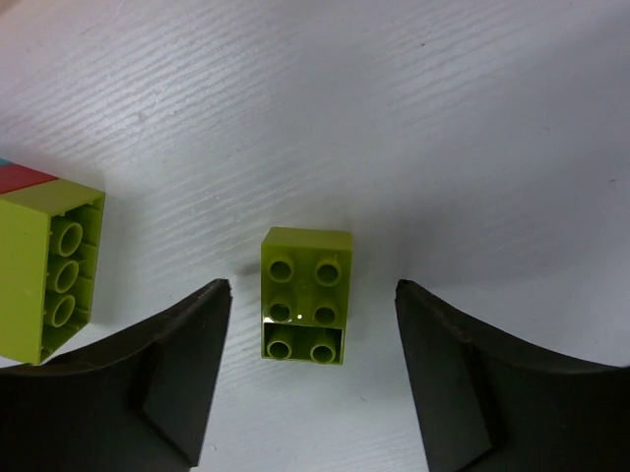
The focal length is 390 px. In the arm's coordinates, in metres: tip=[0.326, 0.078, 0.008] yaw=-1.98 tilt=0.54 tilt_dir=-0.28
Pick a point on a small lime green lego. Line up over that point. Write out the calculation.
Small lime green lego: pixel (305, 263)
Spot straight below the gripper: (311, 288)
Offset right in the picture ≈ -0.001 m
Offset up in the picture ≈ 0.016 m
Picture right, in the arm's axes = (cos(yaw), sin(yaw)) = (cos(-1.98), sin(-1.98)) = (-0.398, -0.917)
Picture up, in the arm's axes = (-sin(yaw), cos(yaw)) = (0.917, -0.398)
Move = offset right × picture right + offset up × picture up = -0.001 × (-0.398, -0.917) + 0.016 × (0.917, -0.398) = (0.015, -0.005) m
Goal = tip + move = (0.326, 0.078) + (0.015, -0.005) = (0.341, 0.073) m
Distance to move = √(0.015² + (-0.005)²) = 0.016 m
Lined up before moving (within 0.02 m)? 0.016 < 0.02, so yes
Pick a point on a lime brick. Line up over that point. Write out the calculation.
Lime brick: pixel (51, 220)
Spot straight below the gripper: (311, 288)
Offset right in the picture ≈ -0.089 m
Offset up in the picture ≈ 0.031 m
Picture right, in the arm's axes = (cos(yaw), sin(yaw)) = (cos(-1.98), sin(-1.98)) = (-0.398, -0.917)
Picture up, in the arm's axes = (-sin(yaw), cos(yaw)) = (0.917, -0.398)
Move = offset right × picture right + offset up × picture up = -0.089 × (-0.398, -0.917) + 0.031 × (0.917, -0.398) = (0.064, 0.069) m
Goal = tip + move = (0.326, 0.078) + (0.064, 0.069) = (0.390, 0.147) m
Distance to move = √(0.064² + 0.069²) = 0.094 m
Lined up before moving (within 0.02 m)? 0.094 ≥ 0.02, so no
